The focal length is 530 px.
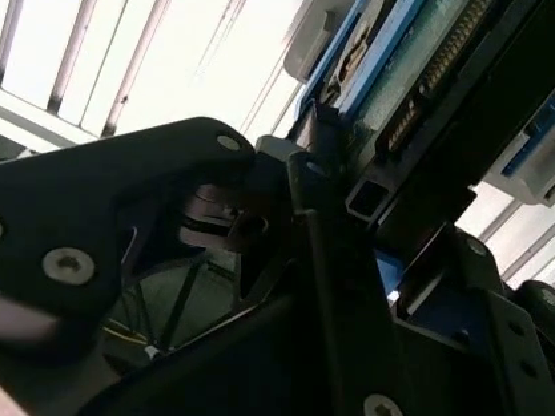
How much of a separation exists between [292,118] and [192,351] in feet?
0.991

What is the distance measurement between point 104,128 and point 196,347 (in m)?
0.344

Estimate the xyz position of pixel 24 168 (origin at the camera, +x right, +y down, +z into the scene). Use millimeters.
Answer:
(-38, -6, 83)

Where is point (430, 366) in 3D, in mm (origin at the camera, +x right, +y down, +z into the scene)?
(25, 26, 85)

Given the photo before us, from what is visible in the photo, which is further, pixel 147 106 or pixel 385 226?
pixel 147 106

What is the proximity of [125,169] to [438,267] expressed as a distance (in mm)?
70

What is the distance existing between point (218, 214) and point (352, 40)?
11.7 centimetres

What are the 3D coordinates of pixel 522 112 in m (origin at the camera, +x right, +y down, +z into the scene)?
(0.046, -0.018, 0.095)

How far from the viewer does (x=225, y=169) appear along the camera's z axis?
10.5 cm

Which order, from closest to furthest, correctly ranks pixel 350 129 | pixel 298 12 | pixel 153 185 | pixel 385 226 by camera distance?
pixel 153 185 → pixel 385 226 → pixel 350 129 → pixel 298 12

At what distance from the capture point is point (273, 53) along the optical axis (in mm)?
338

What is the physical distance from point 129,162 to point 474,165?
0.065 meters

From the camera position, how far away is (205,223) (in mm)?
108

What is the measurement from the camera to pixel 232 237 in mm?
110

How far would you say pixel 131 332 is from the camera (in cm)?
157.3

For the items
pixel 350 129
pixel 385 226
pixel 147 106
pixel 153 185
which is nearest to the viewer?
pixel 153 185

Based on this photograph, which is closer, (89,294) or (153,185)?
(89,294)

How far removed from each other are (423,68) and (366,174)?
0.081ft

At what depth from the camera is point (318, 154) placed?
0.125m

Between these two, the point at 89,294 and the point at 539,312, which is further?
the point at 539,312

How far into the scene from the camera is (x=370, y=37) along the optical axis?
0.170 metres

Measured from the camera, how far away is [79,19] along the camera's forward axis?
1.133 feet

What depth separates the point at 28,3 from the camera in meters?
0.344
